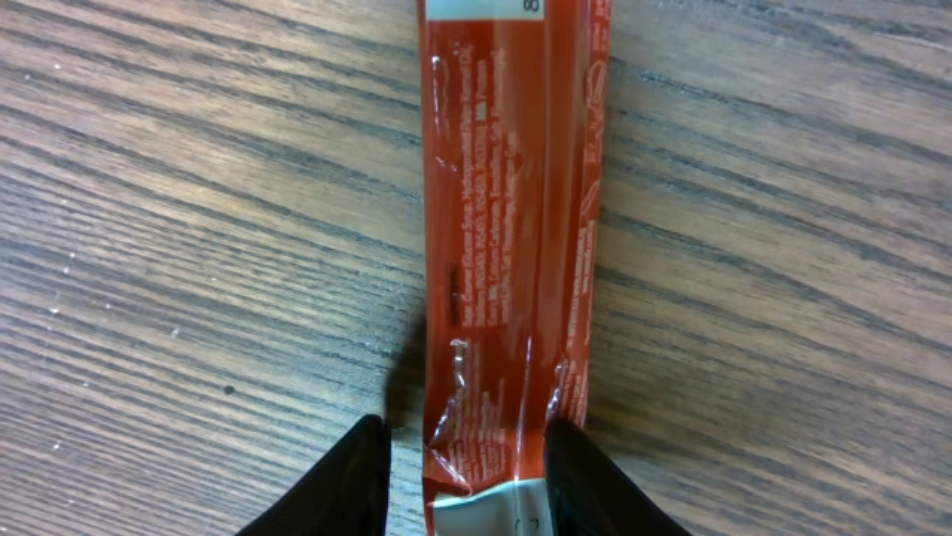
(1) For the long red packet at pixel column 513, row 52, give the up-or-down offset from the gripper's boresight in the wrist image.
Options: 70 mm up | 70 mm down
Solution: 70 mm up
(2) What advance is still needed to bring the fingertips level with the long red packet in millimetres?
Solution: 6 mm
